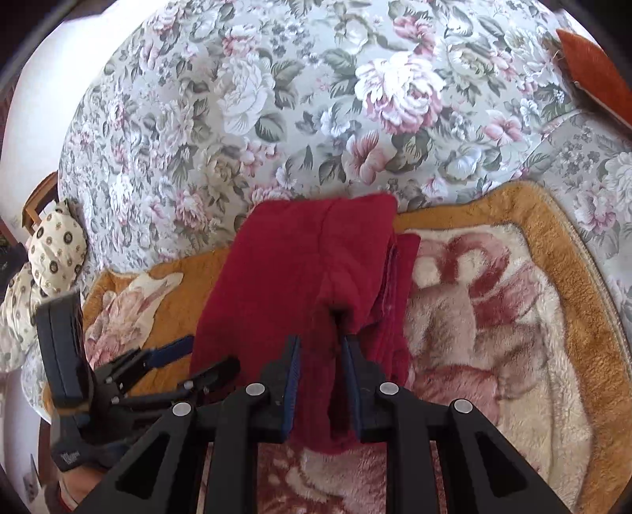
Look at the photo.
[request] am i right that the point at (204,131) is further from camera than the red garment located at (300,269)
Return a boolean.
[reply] True
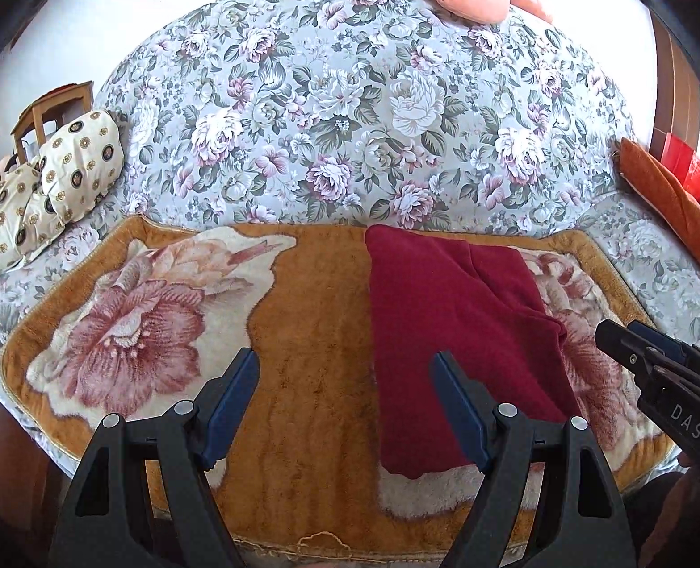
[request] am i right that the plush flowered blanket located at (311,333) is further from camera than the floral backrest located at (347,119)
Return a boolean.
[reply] False
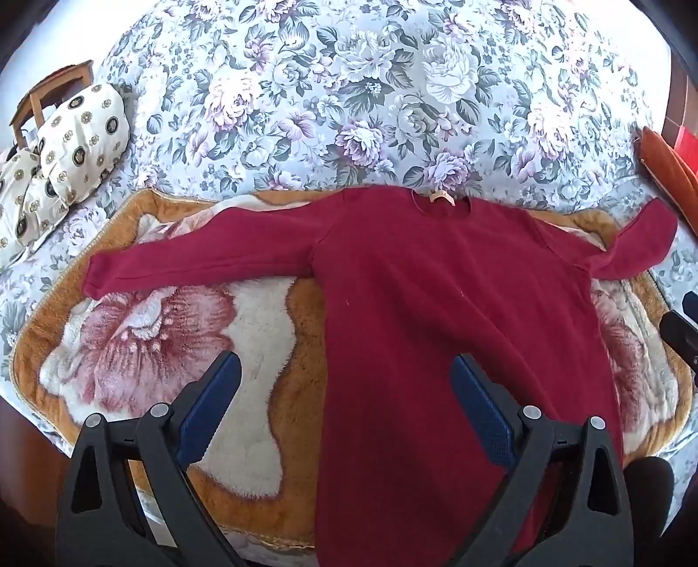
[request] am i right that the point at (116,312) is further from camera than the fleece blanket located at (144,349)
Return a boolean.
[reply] True
